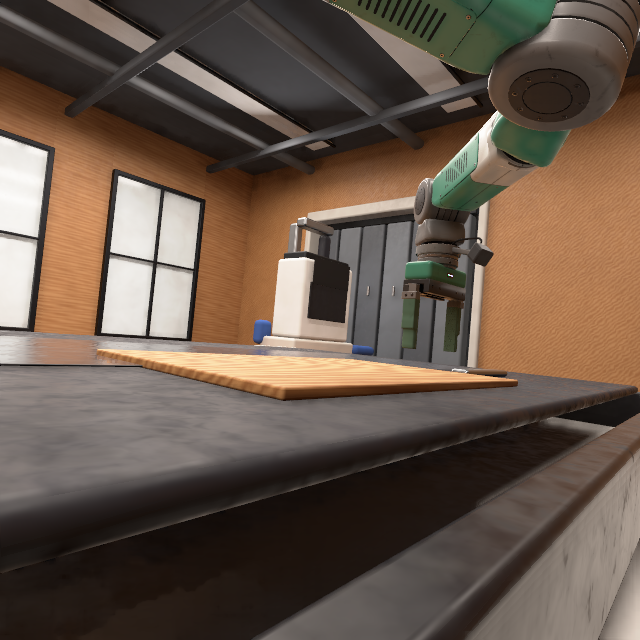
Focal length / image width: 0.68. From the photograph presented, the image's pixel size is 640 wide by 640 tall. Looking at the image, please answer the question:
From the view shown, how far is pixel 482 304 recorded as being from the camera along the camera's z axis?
482.3cm

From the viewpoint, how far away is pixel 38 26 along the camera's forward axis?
12.823 ft

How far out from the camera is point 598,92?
1.127ft

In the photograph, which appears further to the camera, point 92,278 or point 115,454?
point 92,278

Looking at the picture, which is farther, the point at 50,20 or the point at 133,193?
the point at 133,193

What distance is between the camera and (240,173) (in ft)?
24.276

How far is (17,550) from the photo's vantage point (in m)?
0.168

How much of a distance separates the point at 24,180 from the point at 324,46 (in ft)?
12.055

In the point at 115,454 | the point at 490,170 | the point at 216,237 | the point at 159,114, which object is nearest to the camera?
the point at 115,454

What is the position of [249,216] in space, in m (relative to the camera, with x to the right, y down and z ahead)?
(-1.197, -1.758, 7.579)

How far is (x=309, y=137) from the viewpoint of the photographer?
213.12 inches

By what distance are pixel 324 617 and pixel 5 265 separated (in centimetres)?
602.0

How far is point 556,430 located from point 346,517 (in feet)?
4.026

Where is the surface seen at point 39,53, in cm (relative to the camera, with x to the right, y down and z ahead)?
(-288.5, -274.1, 459.0)

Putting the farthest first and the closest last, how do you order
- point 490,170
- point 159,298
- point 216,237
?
point 216,237, point 159,298, point 490,170

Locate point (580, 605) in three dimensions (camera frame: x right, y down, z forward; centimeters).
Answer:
(18.7, 20.5, 32.1)

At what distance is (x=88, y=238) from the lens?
222.33 inches

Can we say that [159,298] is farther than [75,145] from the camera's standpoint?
Yes

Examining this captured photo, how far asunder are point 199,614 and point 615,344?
4.544 meters

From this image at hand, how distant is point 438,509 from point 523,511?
44.7 centimetres

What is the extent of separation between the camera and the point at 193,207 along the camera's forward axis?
6.750 metres

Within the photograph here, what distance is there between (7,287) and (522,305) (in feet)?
18.365

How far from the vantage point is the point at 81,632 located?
0.351 metres
